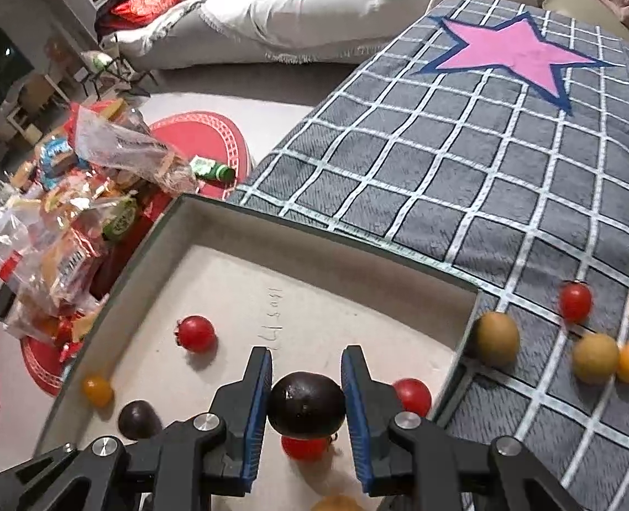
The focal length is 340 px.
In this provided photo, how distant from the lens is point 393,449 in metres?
0.07

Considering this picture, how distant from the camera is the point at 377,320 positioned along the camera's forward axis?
17.7cm

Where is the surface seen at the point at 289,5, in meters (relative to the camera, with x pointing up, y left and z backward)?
(0.872, 0.079, -0.949)

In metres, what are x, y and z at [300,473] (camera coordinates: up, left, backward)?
(-0.109, 0.006, -0.145)

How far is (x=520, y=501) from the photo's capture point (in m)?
0.04

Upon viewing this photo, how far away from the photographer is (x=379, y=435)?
72mm

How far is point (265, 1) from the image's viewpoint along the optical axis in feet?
3.33

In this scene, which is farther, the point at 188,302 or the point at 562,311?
the point at 188,302

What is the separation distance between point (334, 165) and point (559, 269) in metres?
0.17

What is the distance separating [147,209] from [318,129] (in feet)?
1.44

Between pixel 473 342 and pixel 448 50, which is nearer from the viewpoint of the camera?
pixel 473 342

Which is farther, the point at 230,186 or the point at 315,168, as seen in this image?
the point at 230,186

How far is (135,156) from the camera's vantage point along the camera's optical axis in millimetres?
522

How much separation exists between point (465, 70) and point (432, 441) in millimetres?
323

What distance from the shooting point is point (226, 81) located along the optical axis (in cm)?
163.7

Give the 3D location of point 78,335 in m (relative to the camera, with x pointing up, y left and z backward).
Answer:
(-0.123, 0.374, -0.433)

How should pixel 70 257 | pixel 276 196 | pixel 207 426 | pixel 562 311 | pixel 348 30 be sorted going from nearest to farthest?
pixel 207 426, pixel 562 311, pixel 276 196, pixel 70 257, pixel 348 30

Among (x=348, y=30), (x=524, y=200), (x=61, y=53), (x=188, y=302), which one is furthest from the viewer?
(x=61, y=53)

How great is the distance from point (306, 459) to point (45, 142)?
905mm

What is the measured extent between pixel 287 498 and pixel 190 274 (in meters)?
0.16

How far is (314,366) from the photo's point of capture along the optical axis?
6.84 inches

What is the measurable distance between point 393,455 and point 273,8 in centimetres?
133.9

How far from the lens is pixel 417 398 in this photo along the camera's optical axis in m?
0.13
